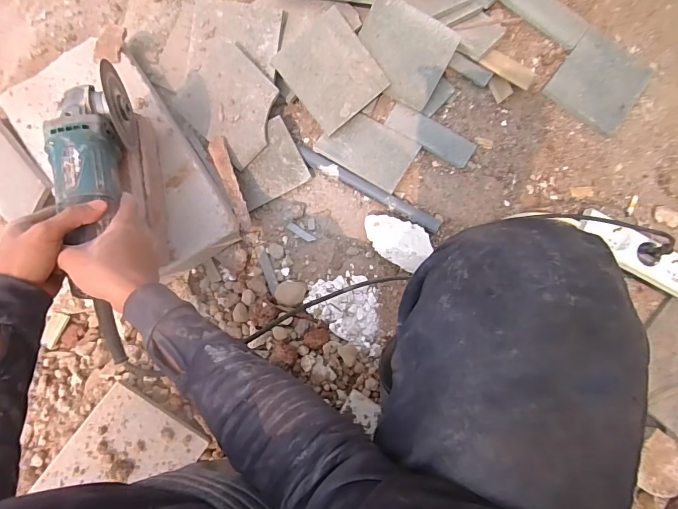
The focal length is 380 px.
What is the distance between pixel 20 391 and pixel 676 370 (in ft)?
2.797

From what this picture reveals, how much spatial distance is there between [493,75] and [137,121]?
22.31 inches

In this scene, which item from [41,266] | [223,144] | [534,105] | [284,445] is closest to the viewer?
[284,445]

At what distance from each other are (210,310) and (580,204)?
63.1 centimetres

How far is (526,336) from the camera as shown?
0.176m

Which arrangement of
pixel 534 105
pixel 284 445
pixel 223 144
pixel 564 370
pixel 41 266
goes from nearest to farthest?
pixel 564 370
pixel 284 445
pixel 41 266
pixel 223 144
pixel 534 105

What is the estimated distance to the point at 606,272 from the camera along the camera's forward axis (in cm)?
18.8

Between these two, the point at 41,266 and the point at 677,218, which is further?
the point at 677,218

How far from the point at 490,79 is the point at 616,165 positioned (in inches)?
10.27

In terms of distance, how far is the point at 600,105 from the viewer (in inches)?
25.68

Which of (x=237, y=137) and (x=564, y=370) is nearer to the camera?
(x=564, y=370)

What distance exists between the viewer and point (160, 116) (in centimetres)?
57.6

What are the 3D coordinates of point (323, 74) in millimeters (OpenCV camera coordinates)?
(-25, -289, 615)

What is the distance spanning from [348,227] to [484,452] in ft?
1.546

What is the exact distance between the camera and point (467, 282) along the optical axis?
19.2 centimetres

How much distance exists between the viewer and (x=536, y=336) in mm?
175

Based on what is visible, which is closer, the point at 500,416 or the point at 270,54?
the point at 500,416

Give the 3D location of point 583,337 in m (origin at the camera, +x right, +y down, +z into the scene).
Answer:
(0.111, 0.038, 0.174)

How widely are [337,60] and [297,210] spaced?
24.9 centimetres

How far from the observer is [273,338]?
0.581 m

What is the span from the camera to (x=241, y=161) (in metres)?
0.621

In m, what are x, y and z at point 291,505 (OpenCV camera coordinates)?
(-0.034, 0.182, 0.278)

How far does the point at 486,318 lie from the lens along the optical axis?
0.603ft
